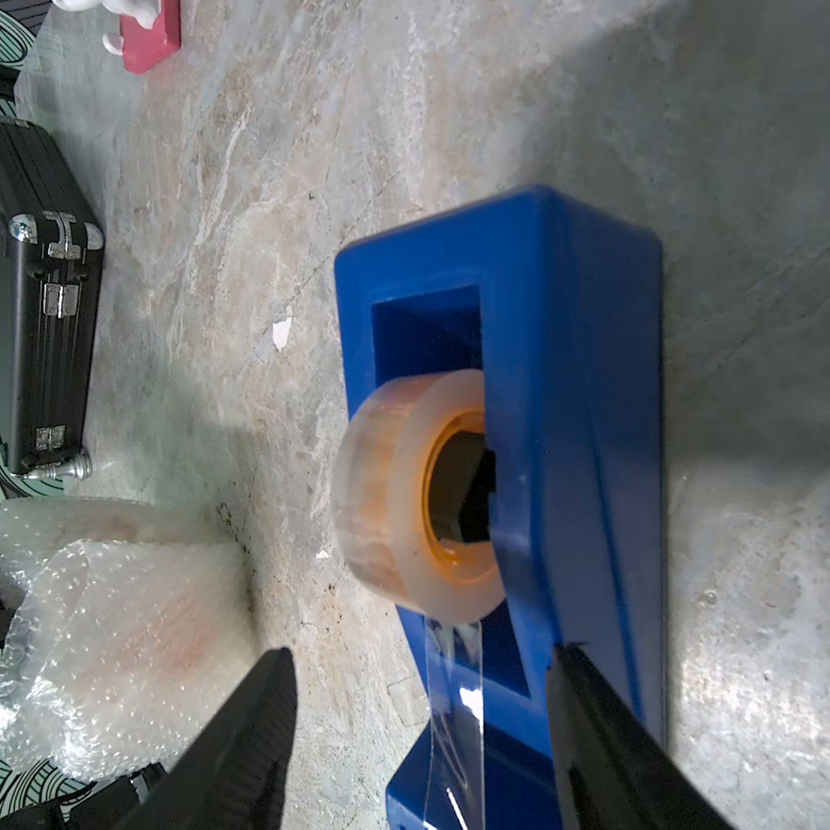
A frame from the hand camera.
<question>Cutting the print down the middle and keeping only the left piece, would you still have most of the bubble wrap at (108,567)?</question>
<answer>yes</answer>
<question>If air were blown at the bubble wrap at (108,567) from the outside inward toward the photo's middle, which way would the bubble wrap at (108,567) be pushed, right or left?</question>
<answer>right</answer>
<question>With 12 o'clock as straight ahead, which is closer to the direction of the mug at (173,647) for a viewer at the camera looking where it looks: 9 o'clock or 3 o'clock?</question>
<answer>9 o'clock</answer>
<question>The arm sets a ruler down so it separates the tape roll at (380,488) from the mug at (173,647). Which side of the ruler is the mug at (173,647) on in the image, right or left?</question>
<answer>left</answer>
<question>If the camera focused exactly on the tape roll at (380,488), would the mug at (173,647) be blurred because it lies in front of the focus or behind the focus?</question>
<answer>behind the focus</answer>
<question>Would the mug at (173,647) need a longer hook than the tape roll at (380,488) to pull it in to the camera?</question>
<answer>yes</answer>
